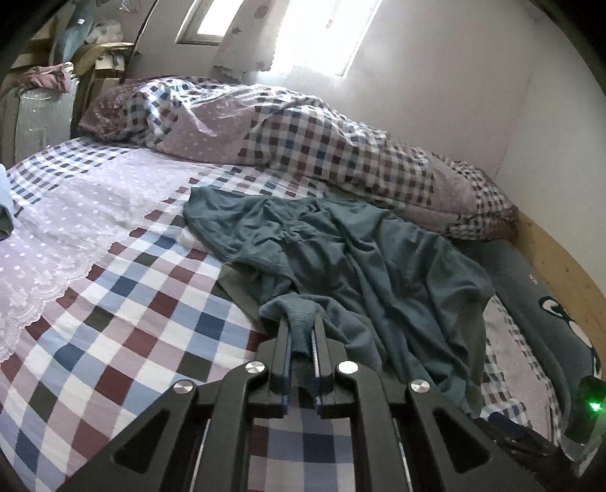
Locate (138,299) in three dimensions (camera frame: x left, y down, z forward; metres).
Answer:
(0.150, 0.035, 0.179)

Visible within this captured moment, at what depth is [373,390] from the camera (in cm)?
6.2

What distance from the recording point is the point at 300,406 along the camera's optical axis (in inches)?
6.23

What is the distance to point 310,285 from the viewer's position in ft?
0.92

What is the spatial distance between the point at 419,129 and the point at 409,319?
3.935 feet

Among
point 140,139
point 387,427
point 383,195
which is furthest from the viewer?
point 383,195

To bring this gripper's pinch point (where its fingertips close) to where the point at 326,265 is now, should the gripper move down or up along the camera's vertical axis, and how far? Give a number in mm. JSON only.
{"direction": "up", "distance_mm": 32}

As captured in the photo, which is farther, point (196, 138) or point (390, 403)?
point (196, 138)

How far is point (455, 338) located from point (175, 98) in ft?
2.85

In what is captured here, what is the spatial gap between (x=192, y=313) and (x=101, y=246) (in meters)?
0.16

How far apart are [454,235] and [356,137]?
0.58m

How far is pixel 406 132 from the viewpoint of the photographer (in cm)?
100.1

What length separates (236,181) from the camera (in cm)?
47.0

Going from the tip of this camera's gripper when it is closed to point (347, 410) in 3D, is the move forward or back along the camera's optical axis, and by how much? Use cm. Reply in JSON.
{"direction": "back", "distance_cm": 6.7}

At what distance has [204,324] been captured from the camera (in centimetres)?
19.5

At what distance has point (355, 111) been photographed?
96.5cm

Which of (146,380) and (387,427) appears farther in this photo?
(146,380)

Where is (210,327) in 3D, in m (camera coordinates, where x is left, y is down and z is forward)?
(0.080, 0.058, 0.195)

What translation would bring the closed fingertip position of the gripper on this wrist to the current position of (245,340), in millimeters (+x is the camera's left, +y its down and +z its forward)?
(48, 35, 70)

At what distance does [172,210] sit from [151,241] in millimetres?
82

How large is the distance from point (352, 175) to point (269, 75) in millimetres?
755

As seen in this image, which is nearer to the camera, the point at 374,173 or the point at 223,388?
the point at 223,388

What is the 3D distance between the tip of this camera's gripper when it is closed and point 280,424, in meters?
0.08

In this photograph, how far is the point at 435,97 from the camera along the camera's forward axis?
0.86m

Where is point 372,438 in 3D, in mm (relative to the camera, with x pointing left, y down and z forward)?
(-18, 44, 44)

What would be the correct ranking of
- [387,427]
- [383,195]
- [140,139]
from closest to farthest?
[387,427] → [140,139] → [383,195]

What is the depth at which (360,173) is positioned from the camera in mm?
641
